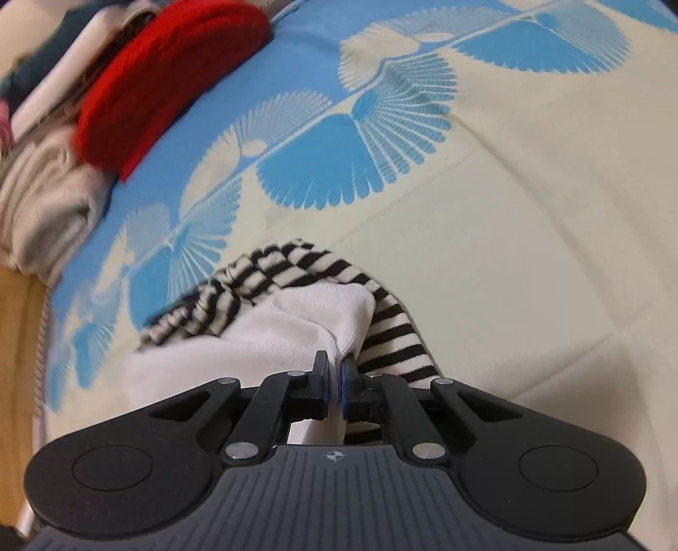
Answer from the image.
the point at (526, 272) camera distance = 18 cm
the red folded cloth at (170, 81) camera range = 56 cm
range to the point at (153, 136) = 66 cm
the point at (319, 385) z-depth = 10 cm
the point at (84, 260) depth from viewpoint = 69 cm
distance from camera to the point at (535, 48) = 23 cm
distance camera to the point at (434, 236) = 22 cm
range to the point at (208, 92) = 64 cm
